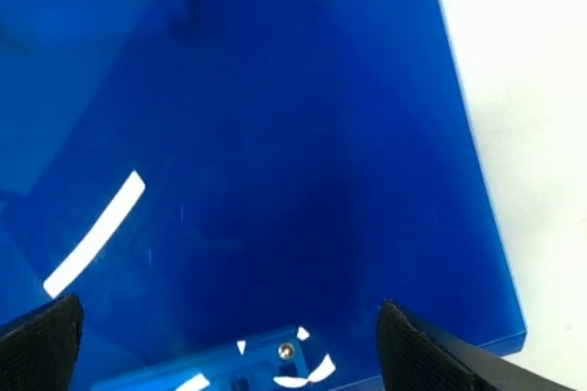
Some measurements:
[INFO] distance, fingertips to the blue binder at <221, 124>: 114 mm
